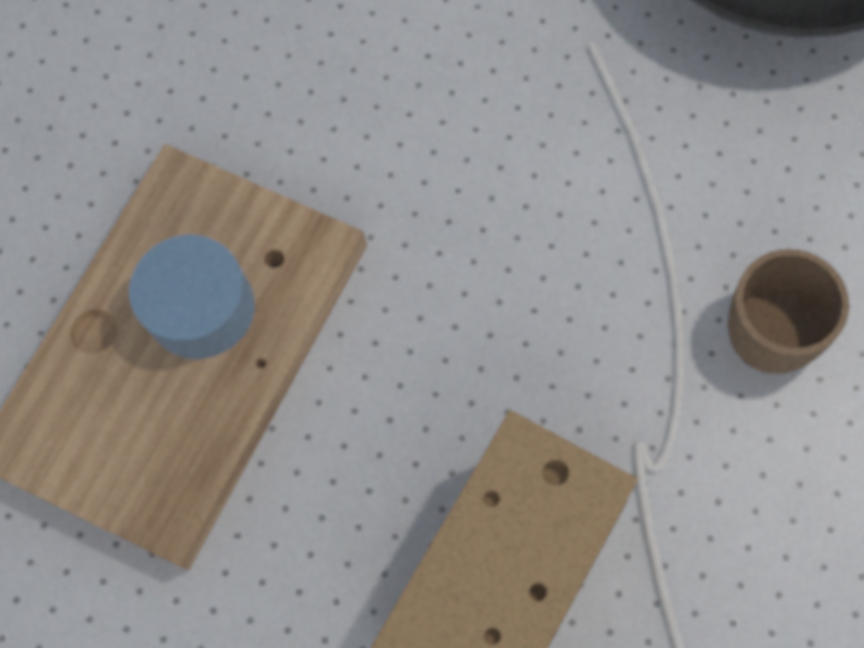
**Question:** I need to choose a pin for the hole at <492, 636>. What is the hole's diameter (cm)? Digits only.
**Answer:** 0.7

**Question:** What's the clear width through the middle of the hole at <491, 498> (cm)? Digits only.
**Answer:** 0.7

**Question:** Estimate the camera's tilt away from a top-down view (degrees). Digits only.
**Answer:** 20

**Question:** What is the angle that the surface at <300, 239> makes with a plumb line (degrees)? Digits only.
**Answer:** 90

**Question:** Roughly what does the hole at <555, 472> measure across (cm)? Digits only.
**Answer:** 1.1

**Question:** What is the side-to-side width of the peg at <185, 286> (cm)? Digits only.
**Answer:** 5.1

